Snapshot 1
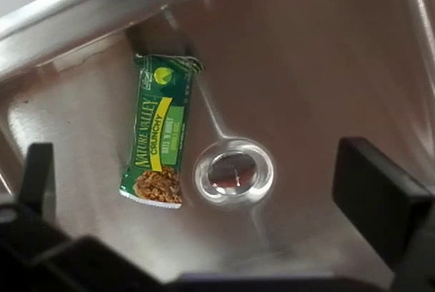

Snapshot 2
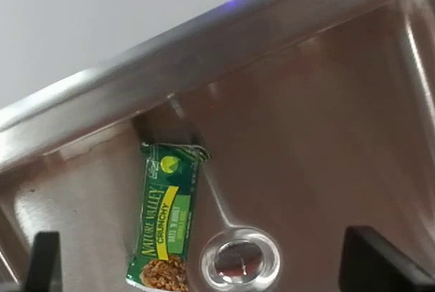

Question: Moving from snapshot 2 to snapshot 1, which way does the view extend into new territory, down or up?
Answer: down

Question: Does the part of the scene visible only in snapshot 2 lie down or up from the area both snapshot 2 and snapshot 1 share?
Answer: up

